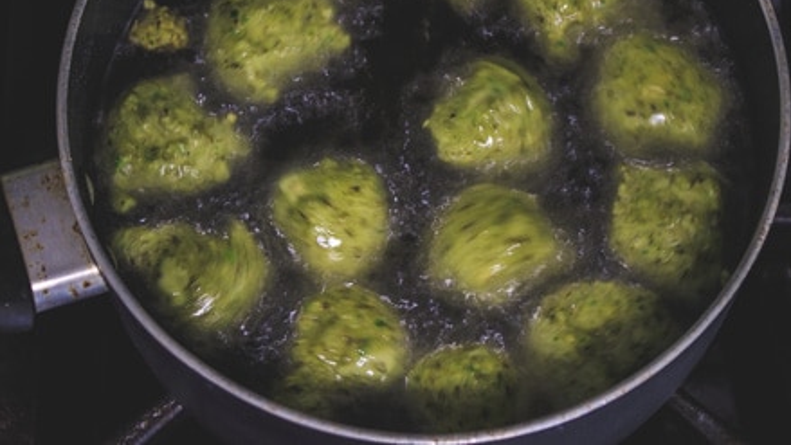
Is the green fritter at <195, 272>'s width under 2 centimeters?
no

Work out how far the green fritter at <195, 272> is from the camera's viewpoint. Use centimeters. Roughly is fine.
Roughly 56 centimeters from the viewpoint.

